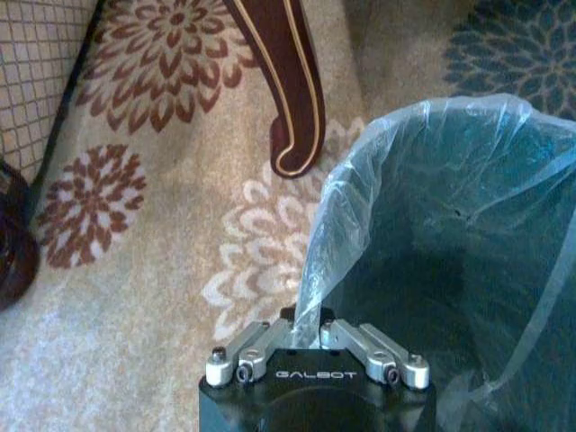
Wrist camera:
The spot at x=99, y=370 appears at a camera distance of 48.9 cm.
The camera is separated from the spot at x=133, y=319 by 52.0 cm.
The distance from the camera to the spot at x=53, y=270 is 56.1 cm.
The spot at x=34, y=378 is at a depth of 48.7 cm.
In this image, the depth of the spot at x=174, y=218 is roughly 58.8 cm.
